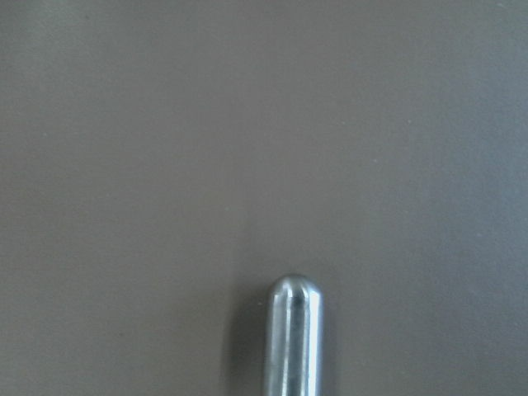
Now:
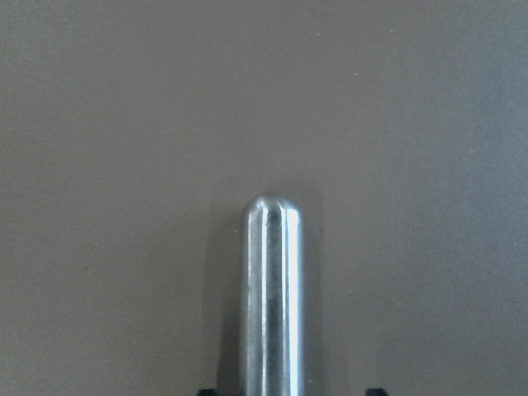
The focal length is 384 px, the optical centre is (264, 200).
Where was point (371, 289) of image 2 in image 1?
[382, 362]
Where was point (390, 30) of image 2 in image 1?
[408, 120]
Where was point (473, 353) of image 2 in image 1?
out of view
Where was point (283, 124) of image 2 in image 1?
[307, 204]
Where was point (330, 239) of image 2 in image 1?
[346, 314]
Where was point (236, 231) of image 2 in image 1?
[260, 303]
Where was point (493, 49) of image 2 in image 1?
[503, 140]
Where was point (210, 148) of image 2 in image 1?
[240, 226]
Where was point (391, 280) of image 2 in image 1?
[400, 355]
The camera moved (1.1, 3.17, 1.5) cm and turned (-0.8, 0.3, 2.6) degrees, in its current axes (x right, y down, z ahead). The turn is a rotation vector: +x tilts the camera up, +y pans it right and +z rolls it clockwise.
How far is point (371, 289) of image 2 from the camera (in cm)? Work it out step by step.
Same point in image 1: (382, 362)
Lens distortion: small
With the camera's turn undone = (382, 362) rotated by (0.8, -0.3, -2.6) degrees = (386, 350)
Disparity in y = 350 - 289 = 61 px
Pixels from centre = 350 - 200 = 150 px
Depth = (focal length * move down - pixels from centre * move ahead) / disparity = (384 * 3.17 - 150 * 1.5) / 61 = (1217.28 - 225) / 61 = 992.28 / 61 = 16.3 cm
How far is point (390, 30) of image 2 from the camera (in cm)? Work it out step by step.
Same point in image 1: (408, 120)
Lens distortion: small
With the camera's turn undone = (408, 120) rotated by (0.8, -0.3, -2.6) degrees = (402, 108)
Disparity in y = 108 - 30 = 78 px
Pixels from centre = 108 - 200 = -92 px
Depth = (focal length * move down - pixels from centre * move ahead) / disparity = (384 * 3.17 - (-92) * 1.5) / 78 = (1217.28 - (-138)) / 78 = 1355.28 / 78 = 17.4 cm
